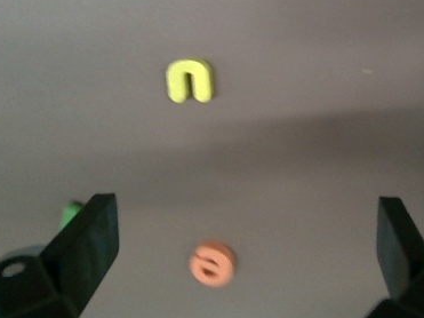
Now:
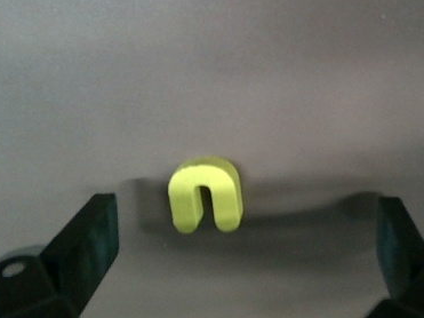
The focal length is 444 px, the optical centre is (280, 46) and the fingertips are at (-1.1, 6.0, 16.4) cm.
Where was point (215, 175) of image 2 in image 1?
[196, 66]
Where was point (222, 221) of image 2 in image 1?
[199, 95]
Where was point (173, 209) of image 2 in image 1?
[168, 86]
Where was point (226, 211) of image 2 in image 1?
[203, 89]
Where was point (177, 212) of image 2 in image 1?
[171, 88]
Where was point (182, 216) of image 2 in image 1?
[174, 91]
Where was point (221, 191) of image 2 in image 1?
[199, 76]
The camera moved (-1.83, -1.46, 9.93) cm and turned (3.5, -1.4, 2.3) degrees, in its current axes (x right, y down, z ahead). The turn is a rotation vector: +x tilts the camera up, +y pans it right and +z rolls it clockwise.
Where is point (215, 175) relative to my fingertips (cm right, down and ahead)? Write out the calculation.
Same point in image 1: (196, 66)
Lens distortion: small
Corrected for the turn = (196, 66) rotated by (-3.5, 1.4, -2.3) degrees = (208, 96)
Disparity in y = 96 - 175 = -79 px
Pixels from centre = 96 - 46 = 50 px
Depth = (focal length * move down - pixels from centre * move ahead) / disparity = (444 * (-1.46) - 50 * 9.93) / (-79) = (-648.24 - 496.5) / (-79) = -1144.74 / (-79) = 14.5 cm
Right of the camera = (x - centre x) * depth / focal length = (215 - 280) * 14.5 / 444 = -2.1 cm
Down from the camera = (y - centre y) * depth / focal length = (175 - 46) * 14.5 / 444 = 4.2 cm
Offset = (right, down, depth) - fingertips = (-2.1, 4.2, 14.5) - (-1.1, 6.0, 16.4) = (-1.0, -1.8, -1.9) cm
Between the fingers? no
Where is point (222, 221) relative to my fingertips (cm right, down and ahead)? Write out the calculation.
Same point in image 1: (199, 95)
Lens distortion: small
Corrected for the turn = (199, 95) rotated by (-3.5, 1.4, -2.3) degrees = (212, 125)
Disparity in y = 125 - 221 = -96 px
Pixels from centre = 125 - 46 = 79 px
Depth = (focal length * move down - pixels from centre * move ahead) / disparity = (444 * (-1.46) - 79 * 9.93) / (-96) = (-648.24 - 784.47) / (-96) = -1432.71 / (-96) = 14.9 cm
Right of the camera = (x - centre x) * depth / focal length = (222 - 280) * 14.9 / 444 = -1.9 cm
Down from the camera = (y - centre y) * depth / focal length = (221 - 46) * 14.9 / 444 = 5.9 cm
Offset = (right, down, depth) - fingertips = (-1.9, 5.9, 14.9) - (-1.1, 6.0, 16.4) = (-0.8, -0.1, -1.5) cm
Between the fingers? yes
